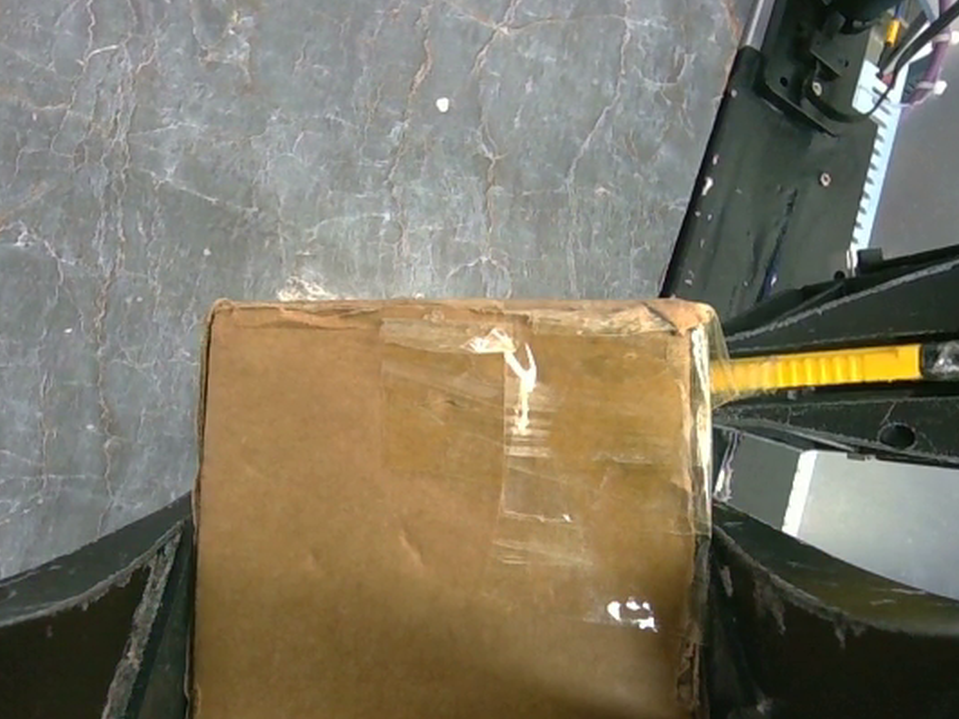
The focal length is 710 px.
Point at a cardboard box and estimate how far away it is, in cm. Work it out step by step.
Location: (452, 494)
Edges: (197, 553), (705, 553)
Span in the image = 705 - 197 = 508 px
True span ≈ 7.9 cm
Depth = focal length · true span / span in the image = 710 · 7.9 / 508 = 11.0 cm
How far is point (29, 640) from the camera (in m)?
0.07
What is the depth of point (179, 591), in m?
0.10
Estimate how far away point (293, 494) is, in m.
0.11
